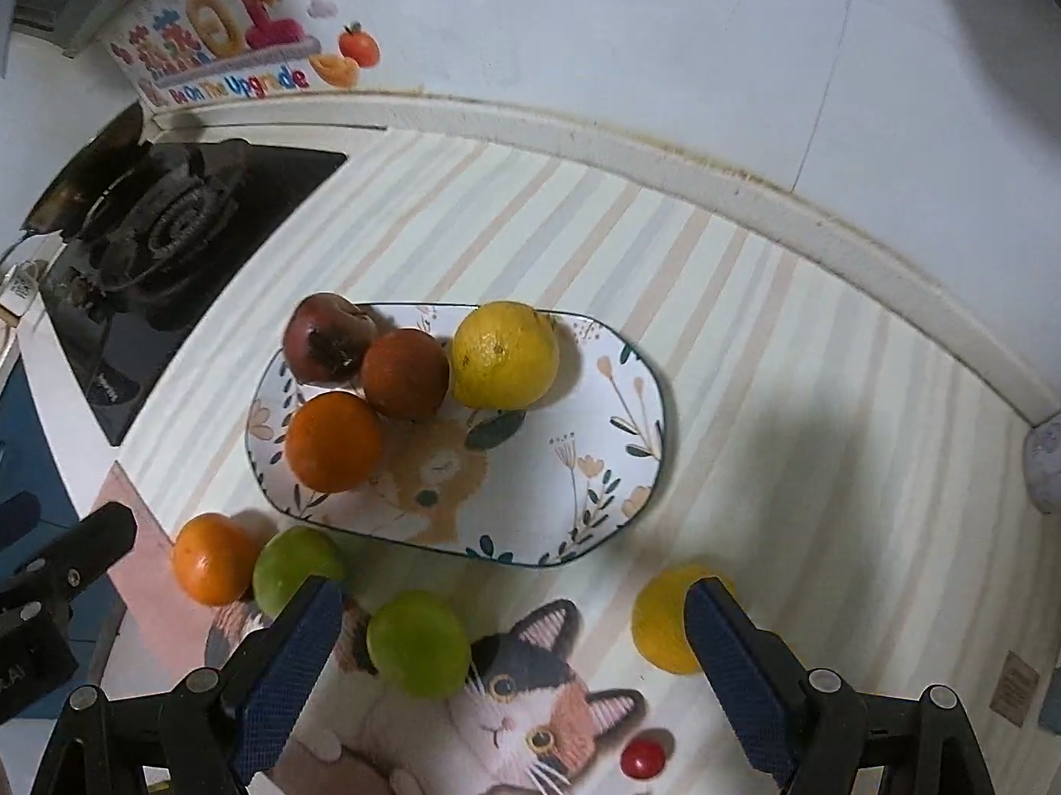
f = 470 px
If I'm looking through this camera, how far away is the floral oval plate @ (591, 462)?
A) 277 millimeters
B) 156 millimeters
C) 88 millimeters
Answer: A
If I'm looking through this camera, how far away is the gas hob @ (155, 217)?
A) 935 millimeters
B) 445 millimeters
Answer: B
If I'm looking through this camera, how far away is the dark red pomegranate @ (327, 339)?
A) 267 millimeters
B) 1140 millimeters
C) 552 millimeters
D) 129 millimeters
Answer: A
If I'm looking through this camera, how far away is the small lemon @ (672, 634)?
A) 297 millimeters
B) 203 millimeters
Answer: B
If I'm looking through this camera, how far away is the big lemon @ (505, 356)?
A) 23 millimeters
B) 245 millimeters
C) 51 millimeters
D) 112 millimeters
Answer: B
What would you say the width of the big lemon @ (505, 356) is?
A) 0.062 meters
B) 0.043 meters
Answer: A
